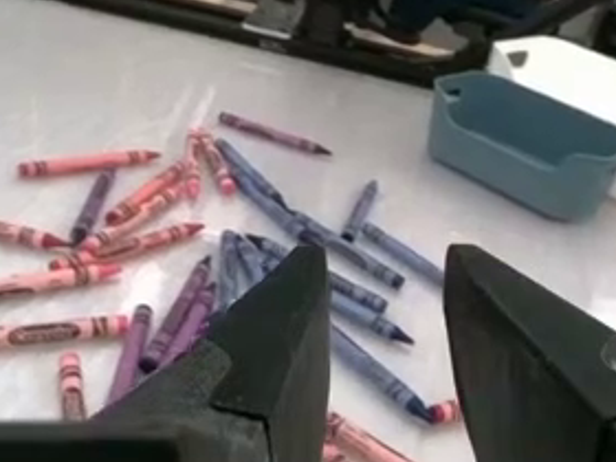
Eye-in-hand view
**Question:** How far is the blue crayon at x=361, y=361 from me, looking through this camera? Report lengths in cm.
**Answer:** Around 33.8 cm.

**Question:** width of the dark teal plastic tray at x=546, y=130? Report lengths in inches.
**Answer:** I'd put it at 5.8 in.

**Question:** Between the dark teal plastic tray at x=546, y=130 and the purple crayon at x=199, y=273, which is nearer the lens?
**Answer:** The nearer one is the purple crayon.

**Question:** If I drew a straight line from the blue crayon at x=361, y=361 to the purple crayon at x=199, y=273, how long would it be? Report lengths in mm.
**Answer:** Roughly 95 mm.

